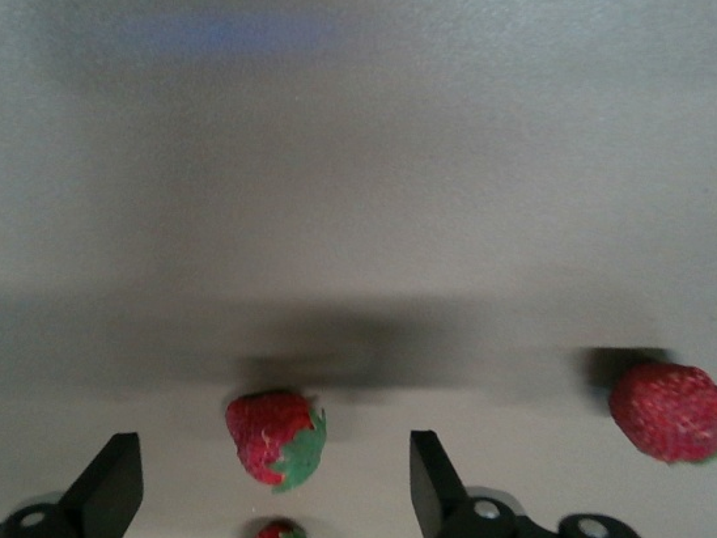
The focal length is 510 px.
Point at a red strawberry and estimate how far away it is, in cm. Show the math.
Location: (667, 406)
Edges: (666, 363), (666, 461)
Size in the image = 461 - 363 = 98 px
True size ~ 3.0 cm
Distance from the camera = focal length * true size / size in the image = 510 * 3.0 / 98 = 15.6 cm
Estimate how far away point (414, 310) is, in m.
0.167
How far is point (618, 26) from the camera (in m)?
0.123
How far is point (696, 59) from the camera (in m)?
0.126
